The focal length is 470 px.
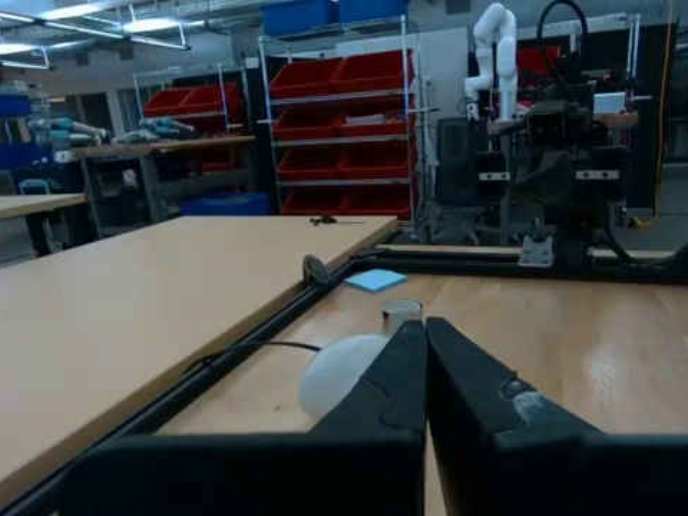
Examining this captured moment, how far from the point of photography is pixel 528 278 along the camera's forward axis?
0.682m

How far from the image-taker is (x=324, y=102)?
3.325m

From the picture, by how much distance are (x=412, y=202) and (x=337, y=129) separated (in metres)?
0.734

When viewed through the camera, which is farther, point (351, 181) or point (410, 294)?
point (351, 181)

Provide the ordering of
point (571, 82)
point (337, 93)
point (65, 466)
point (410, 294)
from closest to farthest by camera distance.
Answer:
point (65, 466), point (571, 82), point (410, 294), point (337, 93)

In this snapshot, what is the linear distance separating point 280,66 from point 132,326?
3442mm

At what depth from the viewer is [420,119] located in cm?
328.9

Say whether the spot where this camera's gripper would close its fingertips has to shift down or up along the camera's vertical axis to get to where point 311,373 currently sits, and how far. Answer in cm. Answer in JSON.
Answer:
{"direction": "down", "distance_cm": 6.7}

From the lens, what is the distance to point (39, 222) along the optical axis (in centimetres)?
356.7

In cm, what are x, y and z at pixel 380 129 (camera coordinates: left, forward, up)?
(-25.7, 318.9, 88.1)

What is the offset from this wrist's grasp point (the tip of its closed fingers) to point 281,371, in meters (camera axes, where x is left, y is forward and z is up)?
(0.085, 0.386, -0.099)

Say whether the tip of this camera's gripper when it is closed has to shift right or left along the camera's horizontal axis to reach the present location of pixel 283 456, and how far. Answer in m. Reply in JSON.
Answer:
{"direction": "left", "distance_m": 0.025}

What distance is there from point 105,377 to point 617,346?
54.5 centimetres

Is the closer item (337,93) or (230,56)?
(337,93)

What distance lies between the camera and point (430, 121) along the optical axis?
11.481 ft

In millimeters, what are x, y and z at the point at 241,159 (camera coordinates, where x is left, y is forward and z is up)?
(828, 3906, 804)

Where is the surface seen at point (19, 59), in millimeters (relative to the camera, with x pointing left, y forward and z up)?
(3739, 5739, 2301)

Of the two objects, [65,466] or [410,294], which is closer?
[65,466]

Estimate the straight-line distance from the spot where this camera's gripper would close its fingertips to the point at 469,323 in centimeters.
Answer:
47.2

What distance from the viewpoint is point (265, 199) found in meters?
3.279

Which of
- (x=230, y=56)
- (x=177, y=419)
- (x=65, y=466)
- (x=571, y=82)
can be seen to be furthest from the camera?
(x=230, y=56)

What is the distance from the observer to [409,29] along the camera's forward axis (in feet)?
10.586

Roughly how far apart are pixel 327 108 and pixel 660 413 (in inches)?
129.43

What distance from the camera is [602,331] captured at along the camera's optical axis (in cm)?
50.1

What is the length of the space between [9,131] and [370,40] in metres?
3.032

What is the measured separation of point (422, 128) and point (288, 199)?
3.761 ft

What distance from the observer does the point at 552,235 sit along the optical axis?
755 millimetres
